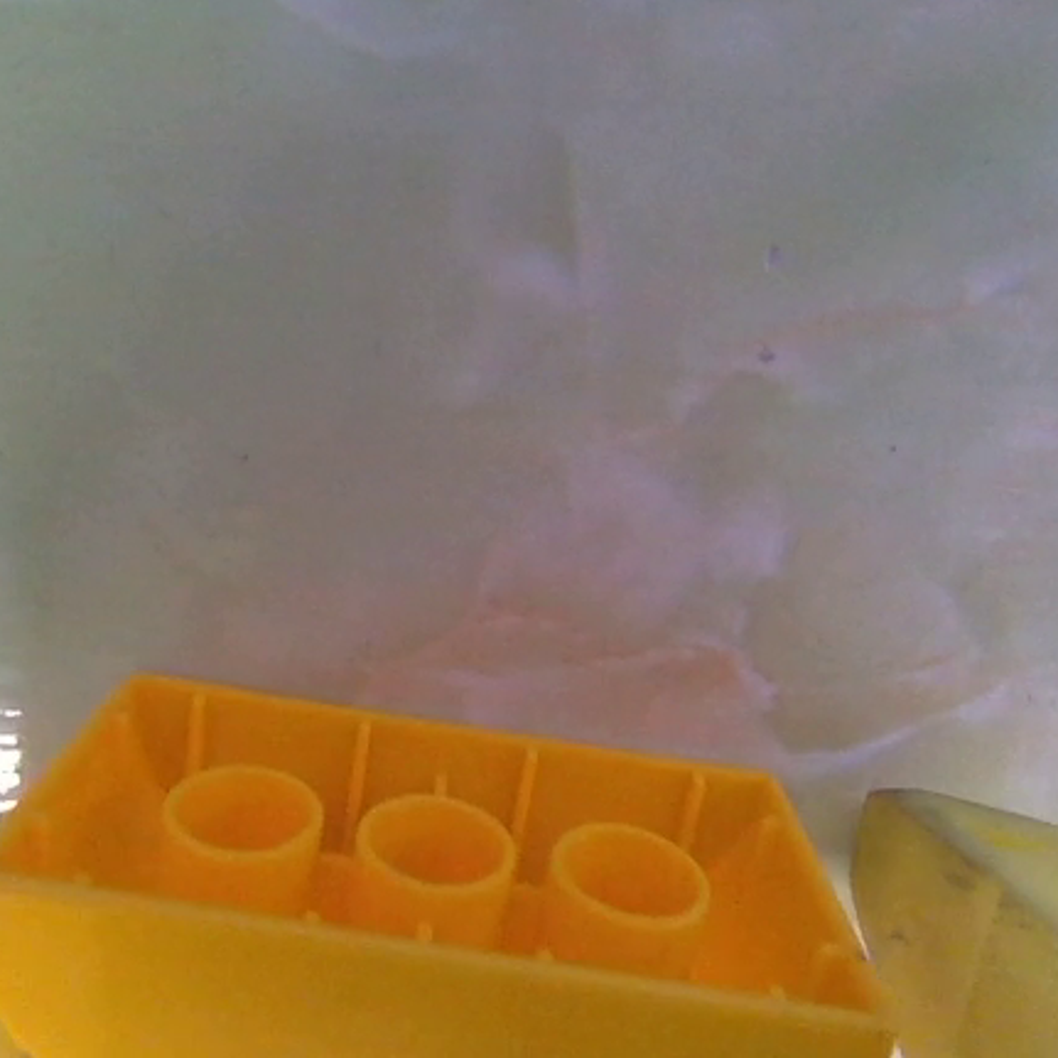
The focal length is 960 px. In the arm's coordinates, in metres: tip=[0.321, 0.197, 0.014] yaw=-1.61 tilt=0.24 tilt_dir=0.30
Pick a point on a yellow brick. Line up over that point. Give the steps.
Yellow brick: at (420, 865)
Where the gripper would land: (469, 844)
Offset right in the image ≈ -0.002 m
Offset up in the image ≈ 0.009 m, ignoring height (the point only appears below the landing spot because of the viewpoint)
Image right, in the arm's axes = (cos(yaw), sin(yaw)) = (cos(-1.61), sin(-1.61)) = (-0.039, -0.999)
Image up, in the arm's axes = (-sin(yaw), cos(yaw)) = (0.999, -0.039)
Move = offset right · image right + offset up · image up = -0.002 · (-0.039, -0.999) + 0.009 · (0.999, -0.039) = (0.009, 0.002) m
New position = tip + move = (0.321, 0.197) + (0.009, 0.002) = (0.330, 0.199) m
Distance to move = √(0.009² + 0.002²) = 0.009 m
Lined up to begin with (within 0.02 m)? 0.009 < 0.02, so yes
